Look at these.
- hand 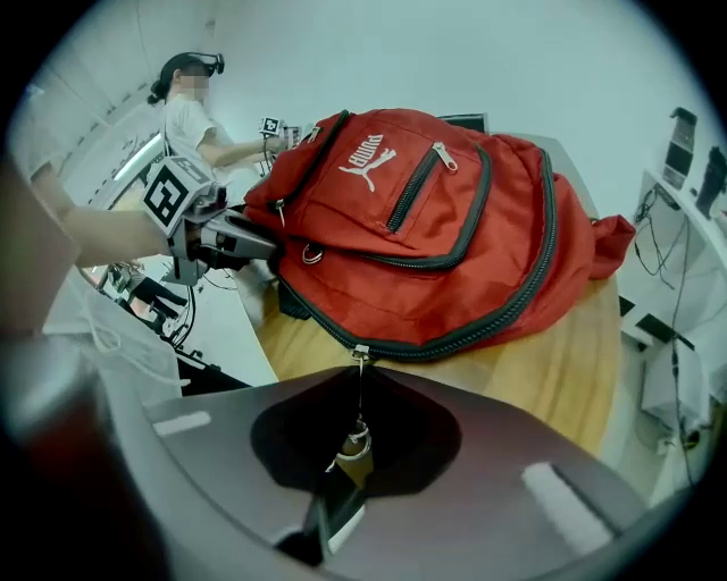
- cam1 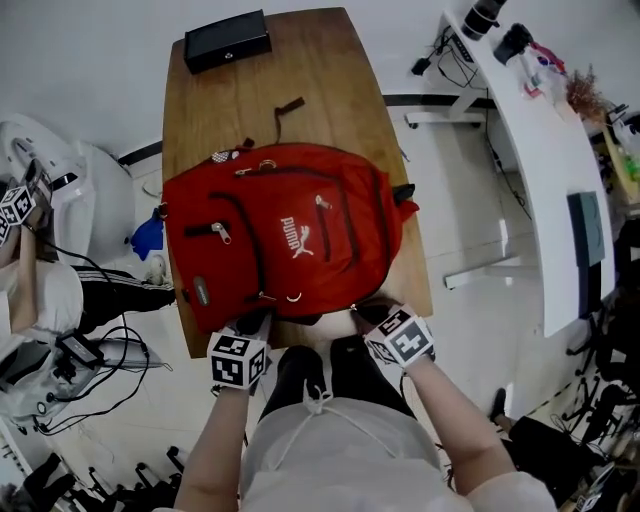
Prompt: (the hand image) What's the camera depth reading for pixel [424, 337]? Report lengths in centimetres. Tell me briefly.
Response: In camera coordinates, pixel [424, 337] has a depth of 13.7 cm.

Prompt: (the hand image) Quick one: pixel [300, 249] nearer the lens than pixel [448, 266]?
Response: nope

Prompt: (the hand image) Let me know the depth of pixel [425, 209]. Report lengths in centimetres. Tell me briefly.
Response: Seen from the camera, pixel [425, 209] lies at a depth of 15.7 cm.

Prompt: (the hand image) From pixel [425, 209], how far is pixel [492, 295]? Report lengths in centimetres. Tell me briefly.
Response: distance from pixel [425, 209] to pixel [492, 295] is roughly 10.1 cm

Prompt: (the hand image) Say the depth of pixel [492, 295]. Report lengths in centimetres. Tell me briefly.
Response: The distance between the lens and pixel [492, 295] is 12.1 cm.

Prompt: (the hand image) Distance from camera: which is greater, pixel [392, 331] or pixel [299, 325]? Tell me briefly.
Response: Of pixel [392, 331] and pixel [299, 325], the one sitting further away is pixel [299, 325].

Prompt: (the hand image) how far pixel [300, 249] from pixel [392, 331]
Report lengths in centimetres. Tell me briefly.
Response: The real-world distance between pixel [300, 249] and pixel [392, 331] is approximately 15.7 cm.

